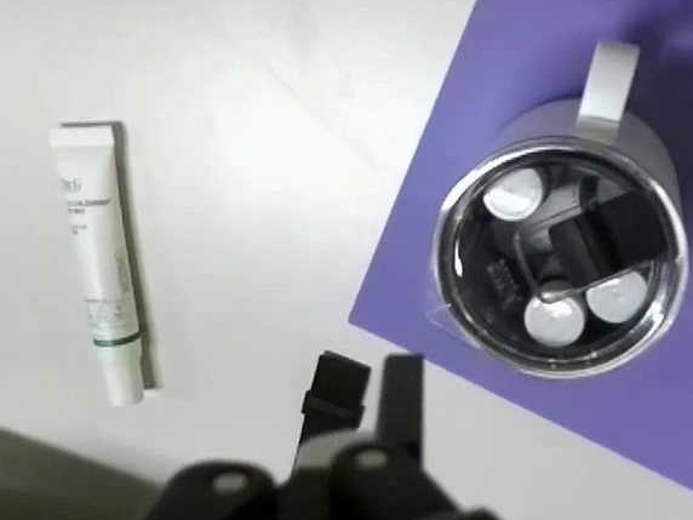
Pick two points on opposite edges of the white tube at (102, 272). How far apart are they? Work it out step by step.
Actual span: about 14.2 cm
Edges: (80, 126), (123, 405)
Apparent span = sqrt((123 - 80)^2 + (405 - 126)^2) = 282 px
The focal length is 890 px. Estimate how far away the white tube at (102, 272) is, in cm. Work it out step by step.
Distance = focal length * actual span / apparent span = 890 * 14.2 / 282 = 44.8 cm
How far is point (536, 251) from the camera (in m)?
0.308
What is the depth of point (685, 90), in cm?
36.5
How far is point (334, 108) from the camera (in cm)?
40.1
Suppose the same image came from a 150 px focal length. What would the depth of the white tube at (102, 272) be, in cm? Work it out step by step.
Distance = focal length * actual span / apparent span = 150 * 14.2 / 282 = 7.6 cm
